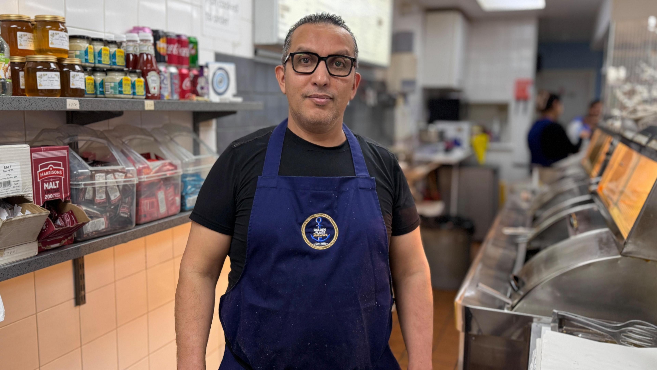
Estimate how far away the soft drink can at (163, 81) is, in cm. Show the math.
Edge pixels: (163, 62), (166, 99)
True span ≈ 14.7 cm
Span in pixels = √((166 − 163)² + (99 − 62)²) = 37 px
Focal length ≈ 510 px
Distance from the camera = focal length × true span ÷ span in pixels = 510 × 14.7 ÷ 37 = 202.6 cm
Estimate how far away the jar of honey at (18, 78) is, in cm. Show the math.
Edge pixels: (17, 56), (18, 96)
True span ≈ 11.3 cm
Span in pixels = √((18 − 17)² + (96 − 56)²) = 40 px
Distance from the camera = focal length × true span ÷ span in pixels = 510 × 11.3 ÷ 40 = 144.1 cm
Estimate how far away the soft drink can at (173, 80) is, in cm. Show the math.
Edge pixels: (172, 65), (175, 99)
True span ≈ 14.1 cm
Span in pixels = √((175 − 172)² + (99 − 65)²) = 34 px
Distance from the camera = focal length × true span ÷ span in pixels = 510 × 14.1 ÷ 34 = 211.5 cm
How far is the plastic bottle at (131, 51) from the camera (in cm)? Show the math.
Edge pixels: (132, 32), (132, 69)
True span ≈ 13.4 cm
Span in pixels = 69 − 32 = 37 px
Distance from the camera = focal length × true span ÷ span in pixels = 510 × 13.4 ÷ 37 = 184.7 cm
